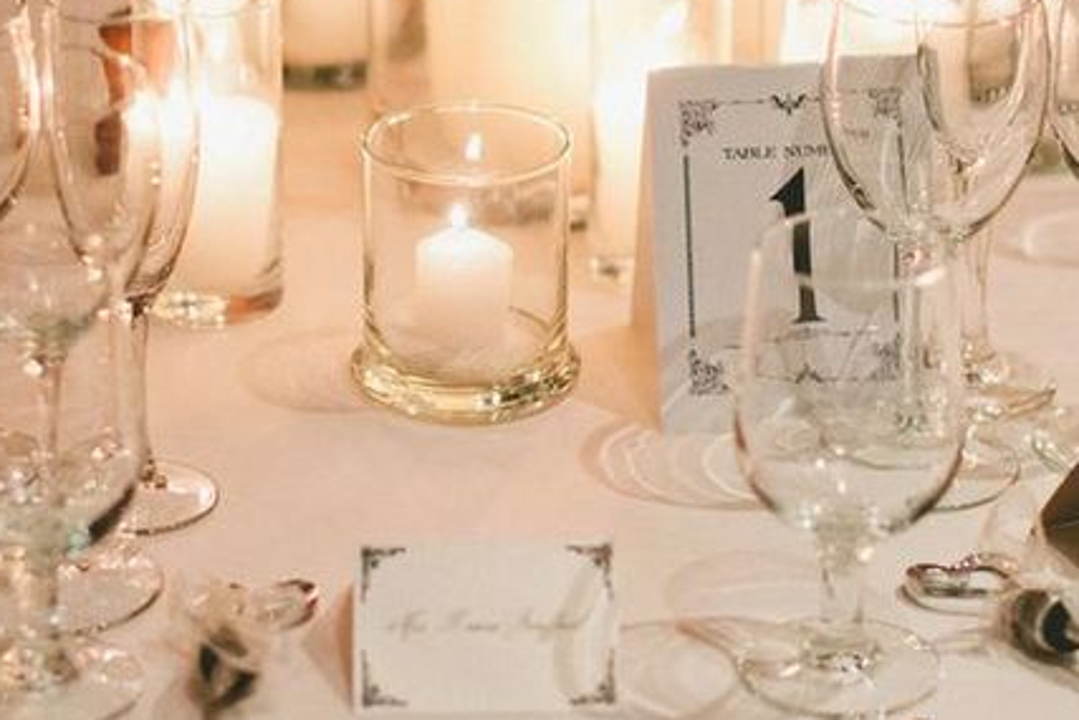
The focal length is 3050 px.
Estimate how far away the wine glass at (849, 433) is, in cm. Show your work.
Edges: (849, 207), (849, 719)
Actual size ≈ 21.7 cm
Size in pixels = 719 - 207 = 512 px
Distance from the camera = focal length · actual size / size in pixels = 3050 · 21.7 / 512 = 129.3 cm
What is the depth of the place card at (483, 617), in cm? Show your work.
Edges: (351, 627), (617, 627)
Actual size ≈ 11.8 cm
Size in pixels = 617 - 351 = 266 px
Distance from the camera = focal length · actual size / size in pixels = 3050 · 11.8 / 266 = 135.3 cm
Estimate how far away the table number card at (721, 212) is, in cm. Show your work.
Edges: (741, 67), (718, 431)
Actual size ≈ 19.1 cm
Size in pixels = √((741 - 718)² + (431 - 67)²) = 365 px
Distance from the camera = focal length · actual size / size in pixels = 3050 · 19.1 / 365 = 159.6 cm
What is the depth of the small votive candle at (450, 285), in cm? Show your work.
Edges: (464, 105), (464, 424)
Actual size ≈ 16.8 cm
Size in pixels = 424 - 105 = 319 px
Distance from the camera = focal length · actual size / size in pixels = 3050 · 16.8 / 319 = 160.6 cm
